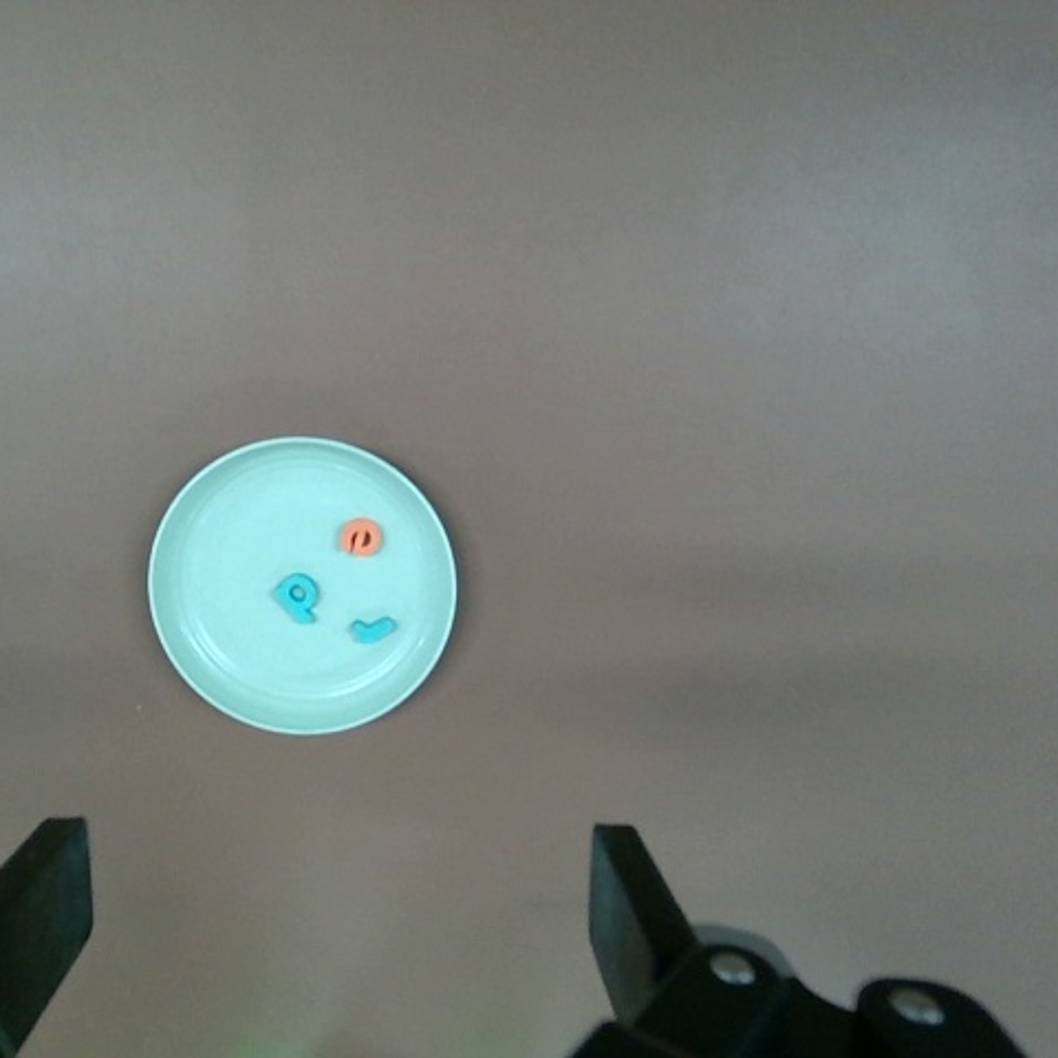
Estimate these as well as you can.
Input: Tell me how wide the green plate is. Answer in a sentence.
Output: To fit around the green plate, the fingers should spread 19.9 centimeters.
